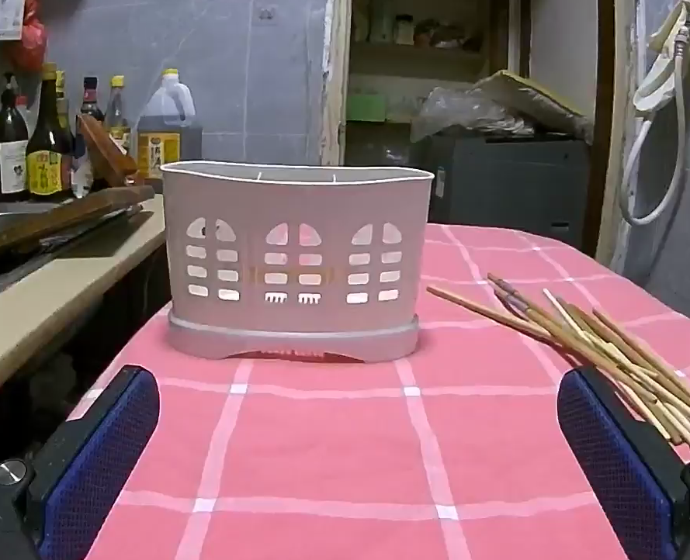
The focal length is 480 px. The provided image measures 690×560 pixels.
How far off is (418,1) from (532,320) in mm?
2123

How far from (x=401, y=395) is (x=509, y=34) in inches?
85.75

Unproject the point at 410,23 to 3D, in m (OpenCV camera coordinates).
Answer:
(0.315, -1.217, 2.026)

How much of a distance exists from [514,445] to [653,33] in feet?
3.422

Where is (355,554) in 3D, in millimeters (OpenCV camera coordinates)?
(4, 109, 167)

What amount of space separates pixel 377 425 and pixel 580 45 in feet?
5.413

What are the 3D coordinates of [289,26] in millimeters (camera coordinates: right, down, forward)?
(-117, -516, 874)

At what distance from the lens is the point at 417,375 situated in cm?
31.0

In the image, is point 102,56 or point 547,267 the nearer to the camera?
point 547,267

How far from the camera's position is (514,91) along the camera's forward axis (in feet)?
4.335

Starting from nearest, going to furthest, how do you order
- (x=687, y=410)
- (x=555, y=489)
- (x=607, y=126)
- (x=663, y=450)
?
(x=663, y=450) < (x=555, y=489) < (x=687, y=410) < (x=607, y=126)

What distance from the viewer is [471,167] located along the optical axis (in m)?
1.332

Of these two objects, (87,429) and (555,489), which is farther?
(555,489)

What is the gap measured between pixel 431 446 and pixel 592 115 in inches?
57.58

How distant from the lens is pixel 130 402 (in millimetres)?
98

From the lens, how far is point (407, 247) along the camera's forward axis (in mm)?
318

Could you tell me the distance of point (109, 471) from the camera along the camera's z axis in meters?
0.085

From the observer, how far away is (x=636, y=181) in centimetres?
98.8

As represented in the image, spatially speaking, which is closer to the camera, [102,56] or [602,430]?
[602,430]

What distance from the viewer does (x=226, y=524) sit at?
175 mm

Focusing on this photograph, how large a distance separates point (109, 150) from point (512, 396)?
786 mm

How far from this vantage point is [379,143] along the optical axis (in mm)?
2160

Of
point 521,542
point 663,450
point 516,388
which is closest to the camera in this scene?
point 663,450
